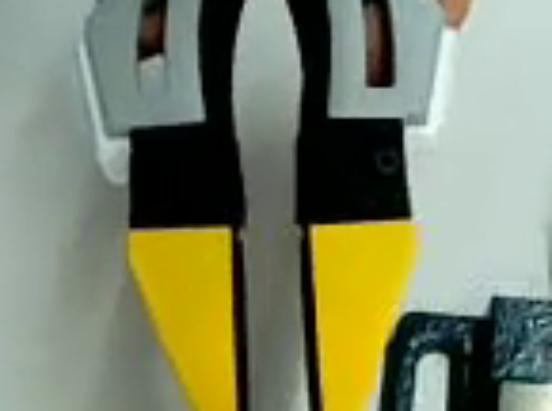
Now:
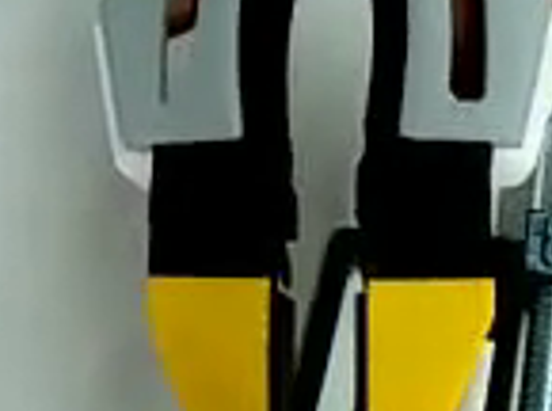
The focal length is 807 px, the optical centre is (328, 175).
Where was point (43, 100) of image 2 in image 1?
[77, 213]
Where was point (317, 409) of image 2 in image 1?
out of view
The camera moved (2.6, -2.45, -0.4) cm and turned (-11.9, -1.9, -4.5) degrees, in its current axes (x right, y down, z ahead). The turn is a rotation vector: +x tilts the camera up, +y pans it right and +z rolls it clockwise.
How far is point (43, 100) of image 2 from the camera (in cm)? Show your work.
Same point in image 1: (77, 213)
Lens distortion: too large to triangulate
Depth by eye ≈ 29.2 cm
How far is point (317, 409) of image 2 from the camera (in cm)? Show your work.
Same point in image 1: out of view, so can't triangulate
Depth by eye ≈ 23.6 cm
